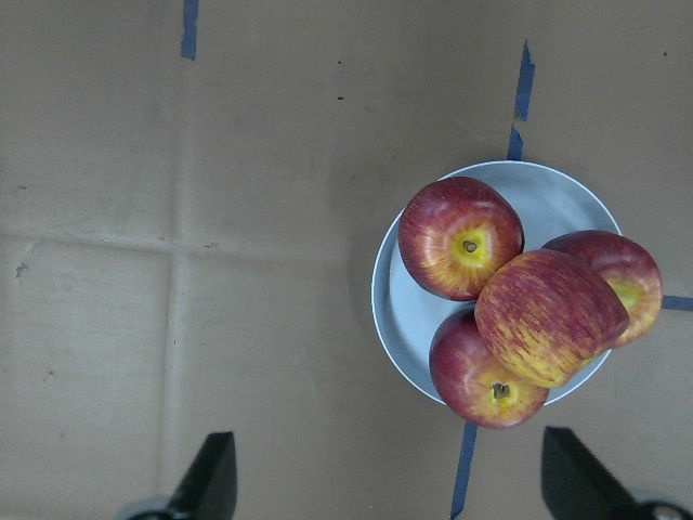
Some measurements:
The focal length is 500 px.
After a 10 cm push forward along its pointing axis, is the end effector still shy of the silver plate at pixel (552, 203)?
Yes.
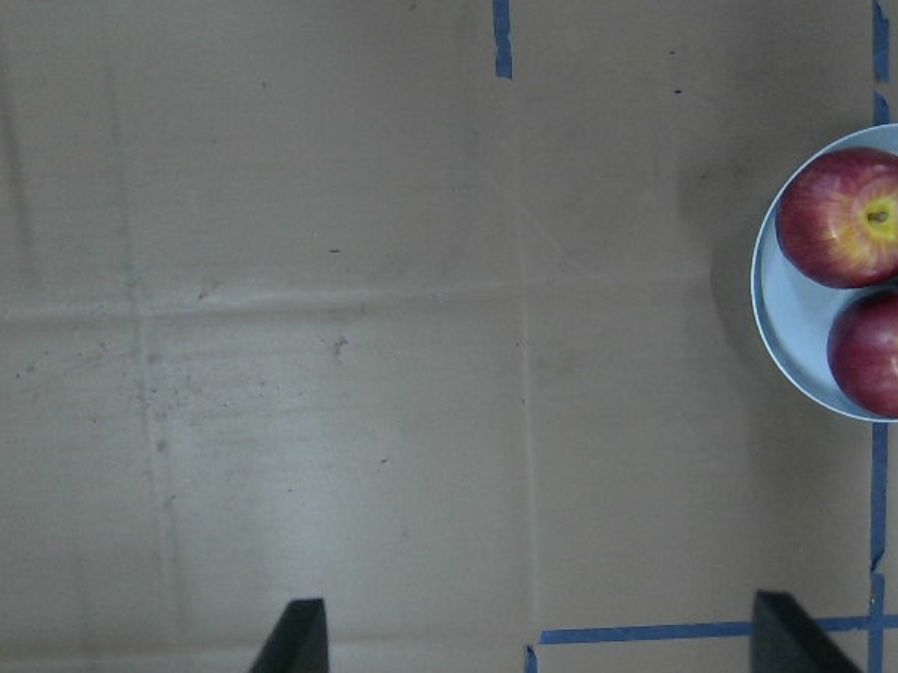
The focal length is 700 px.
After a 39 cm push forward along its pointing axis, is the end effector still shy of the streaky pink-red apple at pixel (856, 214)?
No.
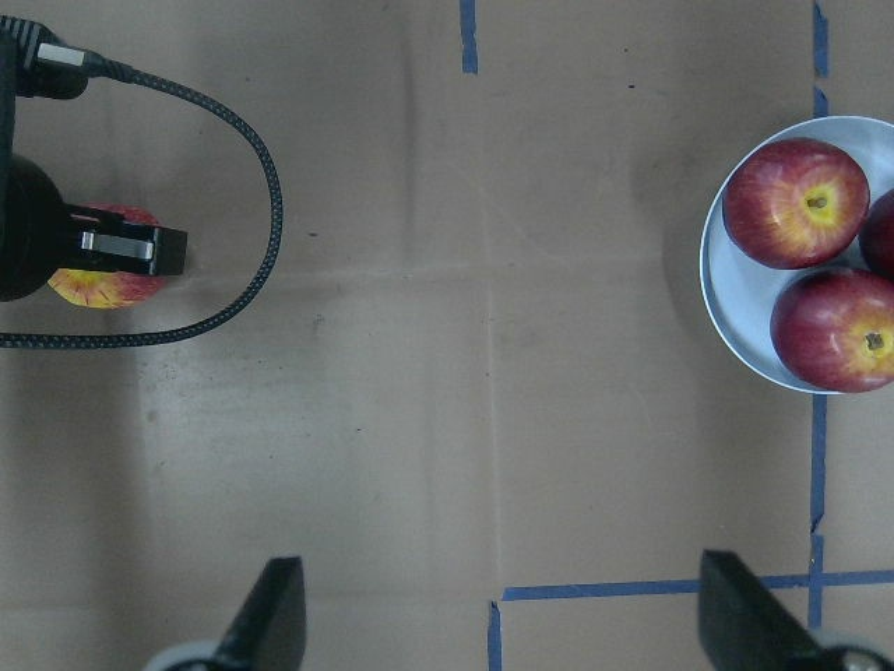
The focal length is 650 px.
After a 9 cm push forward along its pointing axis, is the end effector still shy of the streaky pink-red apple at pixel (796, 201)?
Yes.
